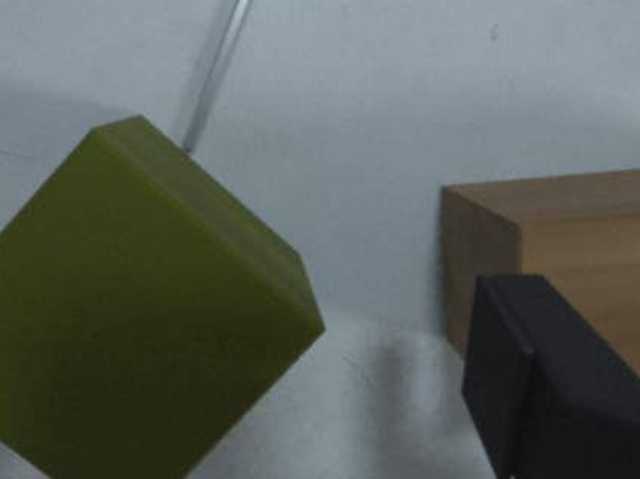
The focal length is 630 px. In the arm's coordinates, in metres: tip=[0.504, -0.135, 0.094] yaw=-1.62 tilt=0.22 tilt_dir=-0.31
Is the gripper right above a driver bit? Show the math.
Driver bit: at (235, 23)
Spot straight below the gripper: (207, 320)
Gap right in the image ≈ 0.004 m
Gap up in the image ≈ 0.049 m
Image right, in the arm's axes = (cos(yaw), sin(yaw)) = (cos(-1.62), sin(-1.62)) = (-0.049, -0.999)
Image up, in the arm's axes = (-sin(yaw), cos(yaw)) = (0.999, -0.049)
Move = gap right × image right + gap up × image up = 0.004 × (-0.049, -0.999) + 0.049 × (0.999, -0.049) = (0.049, -0.006) m
Goal = tip + move = (0.504, -0.135) + (0.049, -0.006) = (0.553, -0.141) m
Distance to move = √(0.049² + (-0.006)²) = 0.049 m
Lined up (within 0.02 m)? 0.049 ≥ 0.02, so no
